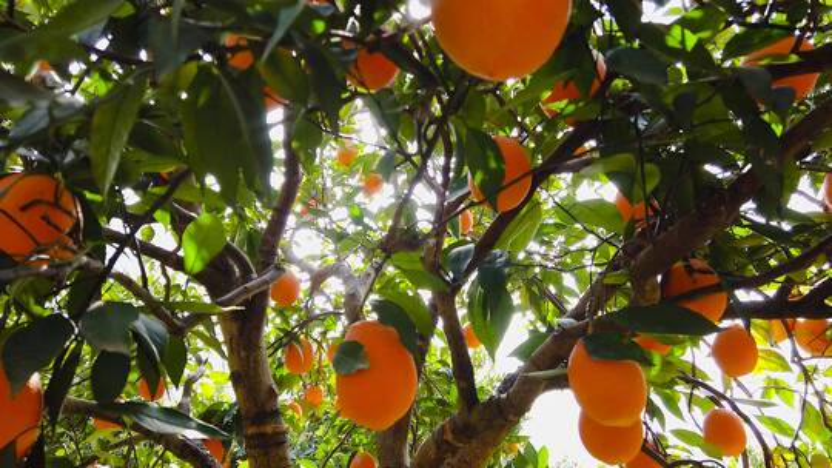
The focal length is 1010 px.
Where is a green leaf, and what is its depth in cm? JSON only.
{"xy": [663, 319], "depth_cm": 77.2}
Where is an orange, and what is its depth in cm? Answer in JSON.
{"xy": [378, 379], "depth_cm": 88.9}
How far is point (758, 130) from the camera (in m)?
0.710
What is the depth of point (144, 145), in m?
0.774
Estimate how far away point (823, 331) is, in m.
1.208
